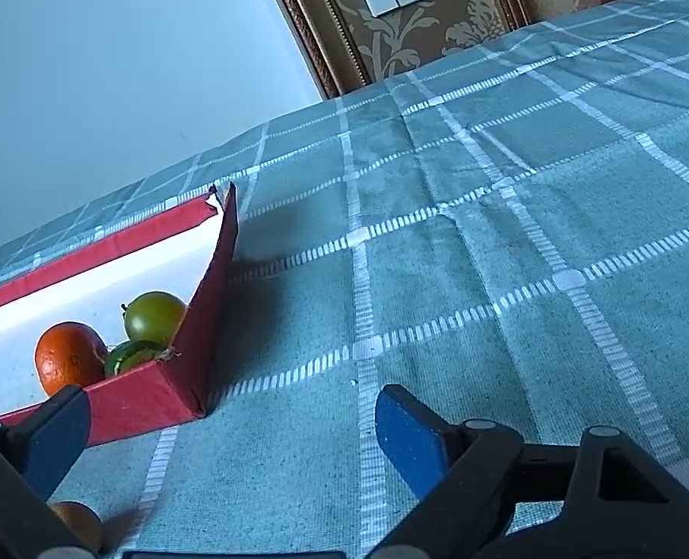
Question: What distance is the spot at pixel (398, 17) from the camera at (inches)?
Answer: ~33.7 in

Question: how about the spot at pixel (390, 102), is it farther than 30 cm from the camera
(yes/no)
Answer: yes

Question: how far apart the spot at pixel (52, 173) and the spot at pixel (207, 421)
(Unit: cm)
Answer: ~80.5 cm

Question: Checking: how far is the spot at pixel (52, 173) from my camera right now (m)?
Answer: ~0.865 m

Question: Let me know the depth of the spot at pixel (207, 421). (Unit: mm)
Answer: ~233 mm

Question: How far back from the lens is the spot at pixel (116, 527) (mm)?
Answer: ~191 mm

